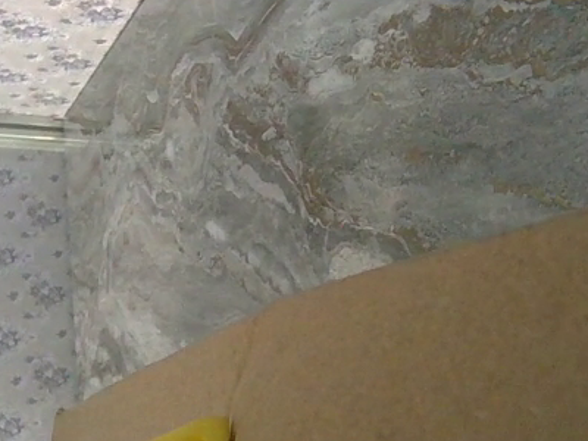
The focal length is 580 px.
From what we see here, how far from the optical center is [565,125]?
21.9 centimetres

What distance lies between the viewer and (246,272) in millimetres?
398

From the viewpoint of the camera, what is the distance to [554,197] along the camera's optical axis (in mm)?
221

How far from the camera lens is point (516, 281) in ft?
0.243

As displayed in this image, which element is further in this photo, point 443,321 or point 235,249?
point 235,249

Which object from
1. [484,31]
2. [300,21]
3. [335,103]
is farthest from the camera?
[300,21]

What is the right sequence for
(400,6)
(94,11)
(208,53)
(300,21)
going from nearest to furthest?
(400,6), (300,21), (208,53), (94,11)

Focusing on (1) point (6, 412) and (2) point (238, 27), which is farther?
(1) point (6, 412)

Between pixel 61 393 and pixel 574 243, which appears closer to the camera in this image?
pixel 574 243

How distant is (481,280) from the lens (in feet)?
0.255

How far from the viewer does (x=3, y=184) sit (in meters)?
0.784

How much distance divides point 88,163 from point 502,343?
2.314 ft

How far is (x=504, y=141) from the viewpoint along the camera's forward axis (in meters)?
0.238

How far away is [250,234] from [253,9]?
154 mm

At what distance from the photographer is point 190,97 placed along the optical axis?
47.1cm

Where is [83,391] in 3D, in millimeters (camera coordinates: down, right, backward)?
(228, -280, -731)

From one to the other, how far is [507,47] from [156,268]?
380 millimetres

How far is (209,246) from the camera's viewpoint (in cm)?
44.4

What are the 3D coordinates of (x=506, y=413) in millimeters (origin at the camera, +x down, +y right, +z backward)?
(21, 23, -65)

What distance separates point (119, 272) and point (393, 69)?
0.425 meters

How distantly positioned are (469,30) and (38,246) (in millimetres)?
709

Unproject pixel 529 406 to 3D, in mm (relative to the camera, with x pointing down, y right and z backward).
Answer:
(20, 25, -64)
